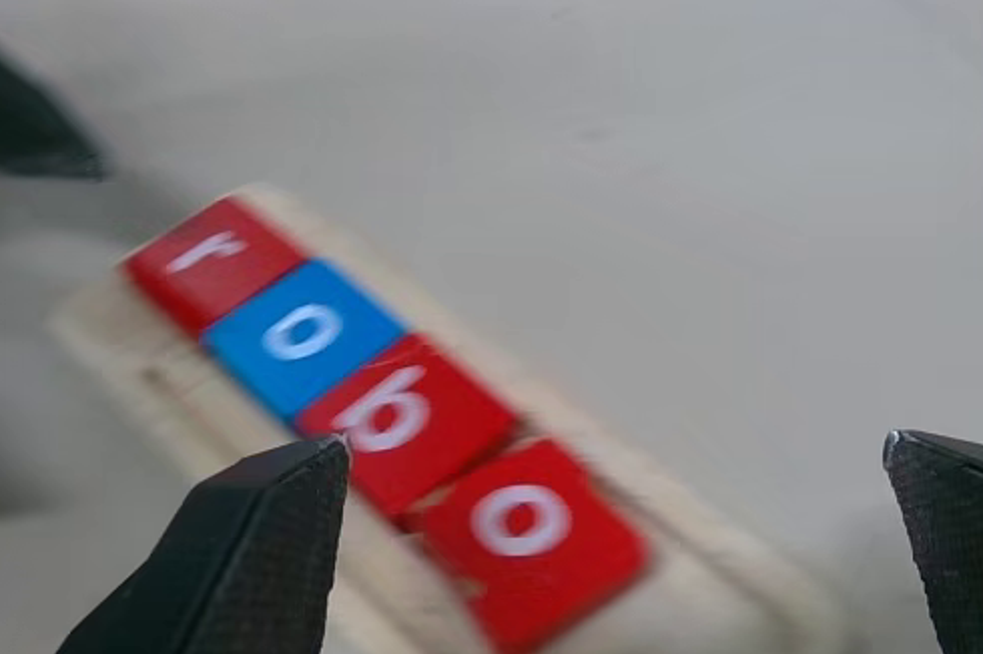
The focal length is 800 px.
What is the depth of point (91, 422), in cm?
15.9
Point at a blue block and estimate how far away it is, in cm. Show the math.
Location: (299, 338)
Opposite edges: (239, 380), (361, 291)
Size in pixels = √((361 − 239)² + (380 − 291)²) = 151 px
Actual size ≈ 2.9 cm
Depth = focal length × actual size ÷ size in pixels = 800 × 2.9 ÷ 151 = 15.4 cm
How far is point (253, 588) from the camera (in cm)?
7.0
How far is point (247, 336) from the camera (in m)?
0.156
